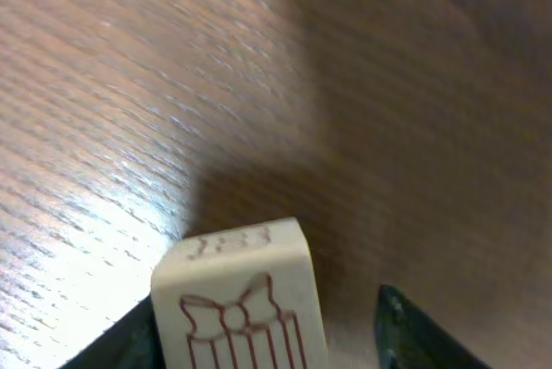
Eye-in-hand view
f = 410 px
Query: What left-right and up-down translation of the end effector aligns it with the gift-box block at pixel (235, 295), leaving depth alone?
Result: left 0.005 m, up 0.019 m
